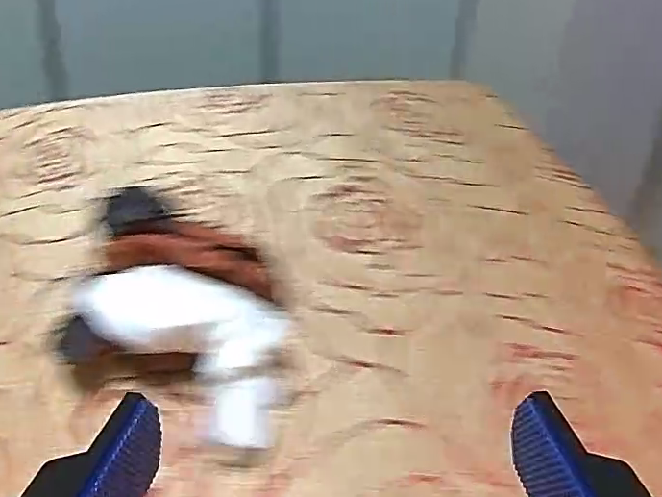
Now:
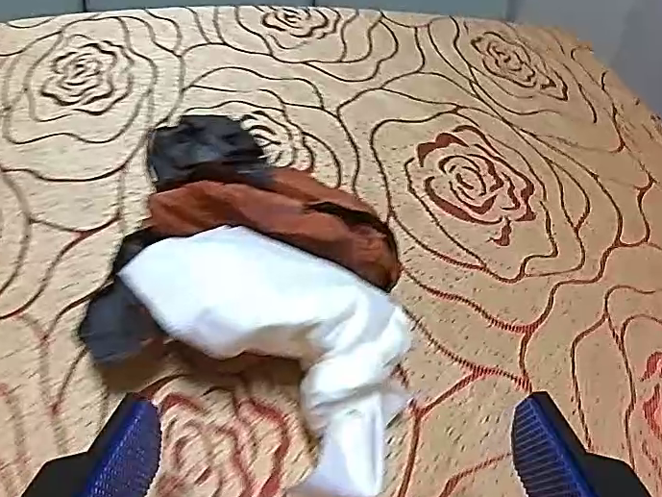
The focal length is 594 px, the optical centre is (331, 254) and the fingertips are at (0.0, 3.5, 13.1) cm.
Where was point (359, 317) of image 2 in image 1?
[252, 327]
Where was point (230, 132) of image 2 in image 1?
[153, 197]
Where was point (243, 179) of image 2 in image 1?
[162, 231]
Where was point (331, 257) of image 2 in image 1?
[230, 280]
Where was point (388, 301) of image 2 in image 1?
[277, 313]
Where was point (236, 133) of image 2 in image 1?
[161, 197]
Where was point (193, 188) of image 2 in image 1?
[129, 240]
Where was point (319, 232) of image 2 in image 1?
[220, 264]
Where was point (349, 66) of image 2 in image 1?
[270, 135]
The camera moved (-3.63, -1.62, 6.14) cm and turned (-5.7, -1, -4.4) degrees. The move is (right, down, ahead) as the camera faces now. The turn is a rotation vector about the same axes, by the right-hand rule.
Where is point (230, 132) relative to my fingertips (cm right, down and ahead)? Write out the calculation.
In image 1: (153, 197)
Lens distortion: too large to triangulate
Depth ≈ 17.1 cm
Right of the camera = (x − centre x) × depth / focal length = (230 − 331) × 17.1 / 594 = -2.9 cm
Down from the camera = (y − centre y) × depth / focal length = (132 − 254) × 17.1 / 594 = -3.5 cm
From the fingertips = (right, down, depth) − fingertips = (-2.9, -3.5, 17.1) − (0.0, 3.5, 13.1) = (-2.9, -7.0, 4.0) cm
Between the fingers? no
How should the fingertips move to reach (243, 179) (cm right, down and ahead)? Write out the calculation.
In image 1: (162, 231)
Lens distortion: small
Corrected for the turn = (162, 231) rotated by (5.7, 1, 4.4) degrees = (176, 159)
Parallax in x = 176 − 243 = -67 px
Pixels from centre = 176 − 331 = -155 px
Depth = (focal length × move right − pixels from centre × move ahead) / parallax = (594 × (-3.63) − (-155) × 6.14) / (-67) = (-2156.22 − (-951.7)) / (-67) = -1204.52 / (-67) = 18.0 cm
Right of the camera = (x − centre x) × depth / focal length = (243 − 331) × 18.0 / 594 = -2.7 cm
Down from the camera = (y − centre y) × depth / focal length = (179 − 254) × 18.0 / 594 = -2.3 cm
From the fingertips = (right, down, depth) − fingertips = (-2.7, -2.3, 18.0) − (0.0, 3.5, 13.1) = (-2.7, -5.8, 4.9) cm
Between the fingers? no
